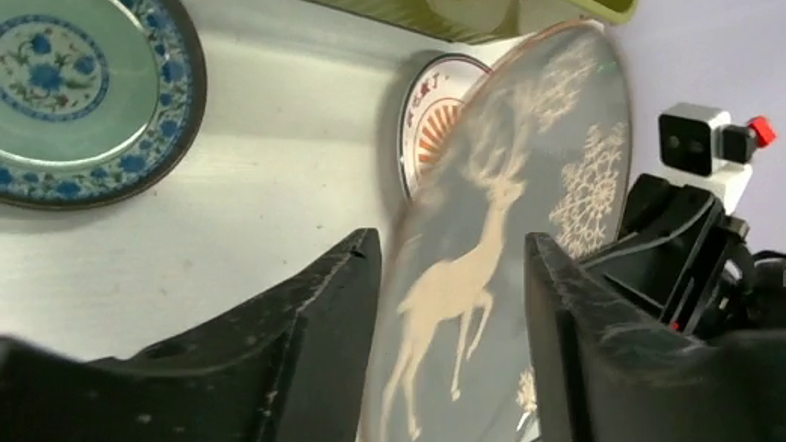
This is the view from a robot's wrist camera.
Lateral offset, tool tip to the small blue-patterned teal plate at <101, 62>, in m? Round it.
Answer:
From here, 0.19 meters to the left.
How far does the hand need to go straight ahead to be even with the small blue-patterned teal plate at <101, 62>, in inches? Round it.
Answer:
Roughly 6 inches.
